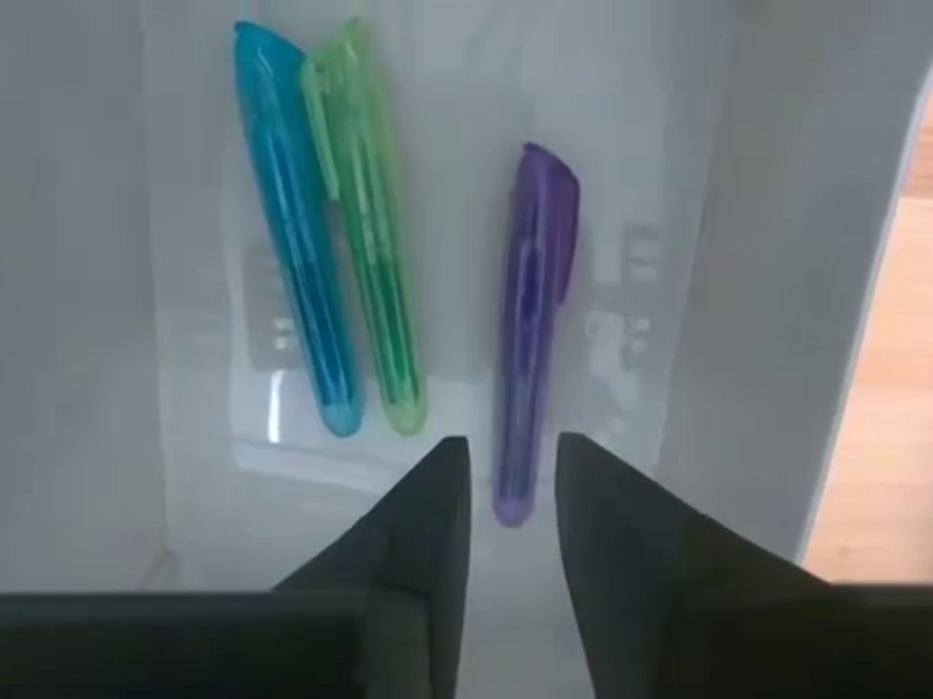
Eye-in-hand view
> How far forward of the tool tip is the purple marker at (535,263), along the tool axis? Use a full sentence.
Ignoring sideways offset, the purple marker at (535,263) is ahead of the fingertips along the gripper's pointing direction by 45 millimeters.
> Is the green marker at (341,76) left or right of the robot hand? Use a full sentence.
Measured against the claw, the green marker at (341,76) lies left.
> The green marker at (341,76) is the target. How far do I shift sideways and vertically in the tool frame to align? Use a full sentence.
Aligning the claw with the green marker at (341,76) in the gripper frame takes 35 millimeters to the left and 64 millimeters up.
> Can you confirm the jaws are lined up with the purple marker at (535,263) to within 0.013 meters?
nope
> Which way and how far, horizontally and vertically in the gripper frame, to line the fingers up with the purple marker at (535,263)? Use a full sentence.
The in-plane displacement from the gripper axis to the purple marker at (535,263) amounts to 7 millimeters to the right and 25 millimeters up.
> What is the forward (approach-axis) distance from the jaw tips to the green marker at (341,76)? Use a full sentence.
The green marker at (341,76) lies ahead of the gripper tips, along the gripper axis, by 49 millimeters.
